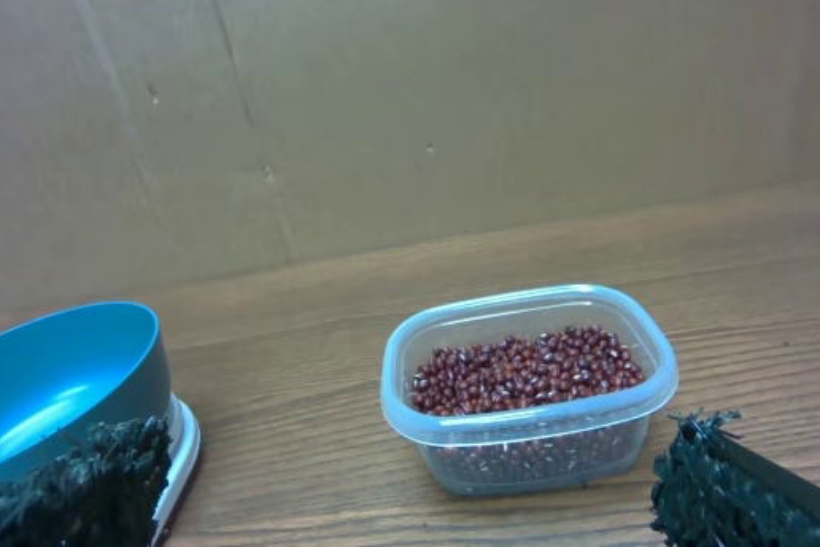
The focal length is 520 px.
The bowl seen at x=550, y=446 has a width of 15.2 cm.
